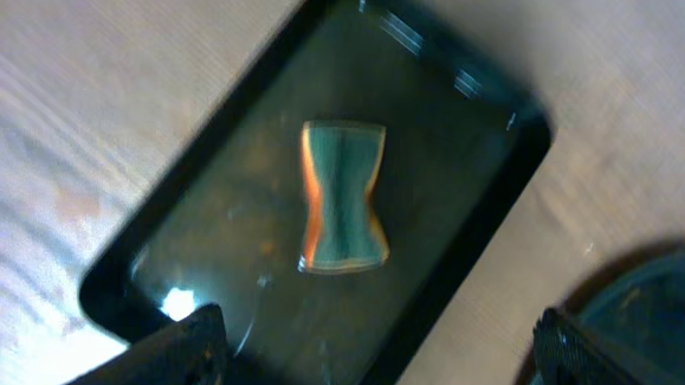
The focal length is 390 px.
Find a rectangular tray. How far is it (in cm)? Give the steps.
Position in the image: (363, 61)
Edges: (229, 343), (465, 46)
Size in the image = sqrt((465 - 229)^2 + (343 - 46)^2) = 379 px
Actual size: about 26.1 cm
Depth = focal length * actual size / size in the image = 390 * 26.1 / 379 = 26.9 cm
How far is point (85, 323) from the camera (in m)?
0.247
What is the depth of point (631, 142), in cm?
32.4
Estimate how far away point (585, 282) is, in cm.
31.4
